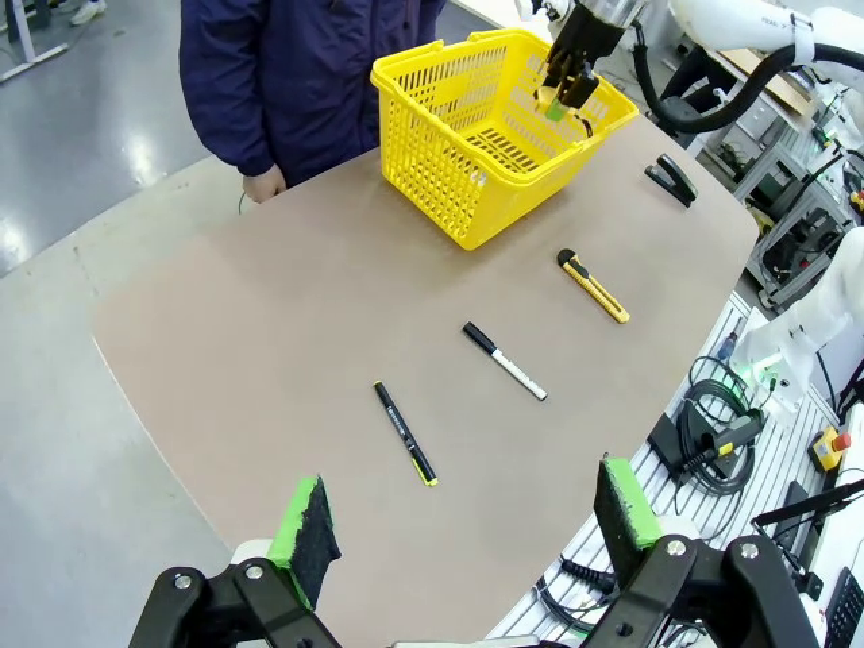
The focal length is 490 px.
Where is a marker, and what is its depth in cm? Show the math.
Position in the image: (473, 331)
Edges: (466, 326), (545, 397)
Span in the image = √((545 − 466)² + (397 − 326)²) = 106 px
Actual span ≈ 13.5 cm
Depth = focal length × actual span / span in the image = 490 × 13.5 / 106 = 62.4 cm
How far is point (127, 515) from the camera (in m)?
1.133
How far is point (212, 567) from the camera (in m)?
1.137
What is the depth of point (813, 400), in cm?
94.0
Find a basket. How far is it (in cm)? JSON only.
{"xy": [469, 151], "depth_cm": 51.2}
